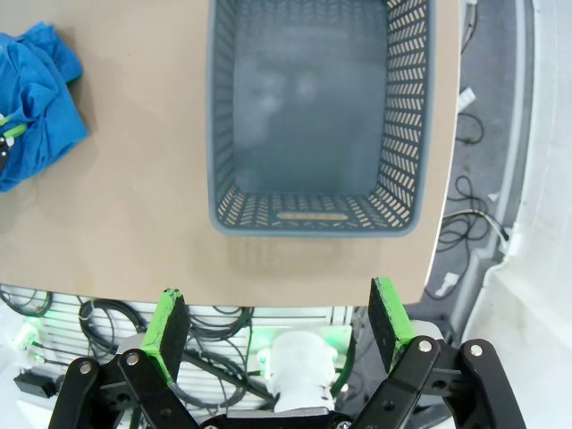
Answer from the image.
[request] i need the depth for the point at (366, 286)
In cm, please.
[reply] approximately 49.3 centimetres
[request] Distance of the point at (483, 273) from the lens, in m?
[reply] approximately 1.560 metres
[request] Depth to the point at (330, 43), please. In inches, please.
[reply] approximately 15.2 inches
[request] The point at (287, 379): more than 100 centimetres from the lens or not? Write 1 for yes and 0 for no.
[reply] 0
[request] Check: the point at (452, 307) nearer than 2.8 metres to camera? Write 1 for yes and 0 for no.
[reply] 1
